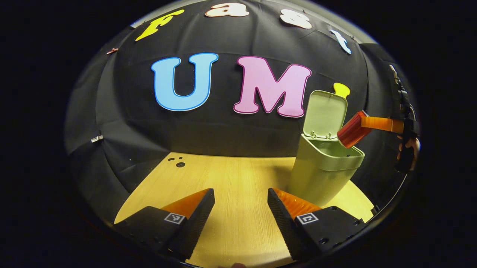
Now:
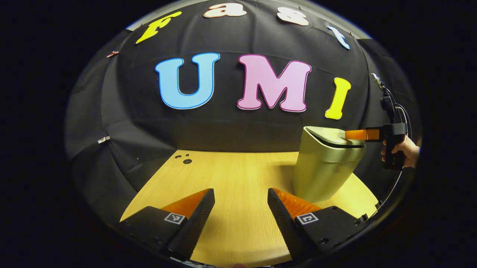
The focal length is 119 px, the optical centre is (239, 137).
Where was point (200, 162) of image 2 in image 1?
[194, 165]
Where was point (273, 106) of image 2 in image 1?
[271, 110]
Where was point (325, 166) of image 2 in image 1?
[323, 174]
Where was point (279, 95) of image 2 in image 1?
[277, 99]
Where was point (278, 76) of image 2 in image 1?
[277, 79]
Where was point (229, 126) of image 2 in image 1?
[224, 130]
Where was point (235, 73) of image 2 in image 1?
[233, 75]
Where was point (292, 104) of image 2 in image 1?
[290, 109]
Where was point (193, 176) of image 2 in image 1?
[186, 179]
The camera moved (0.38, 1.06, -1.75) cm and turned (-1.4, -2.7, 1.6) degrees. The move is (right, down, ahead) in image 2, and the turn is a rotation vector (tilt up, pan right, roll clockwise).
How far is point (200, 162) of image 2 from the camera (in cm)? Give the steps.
Match in image 1: (194, 165)
Lens distortion: too large to triangulate
Depth ≈ 64.8 cm
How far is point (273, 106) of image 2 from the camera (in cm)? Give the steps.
Match in image 1: (271, 110)
Lens distortion: too large to triangulate
Depth ≈ 51.8 cm
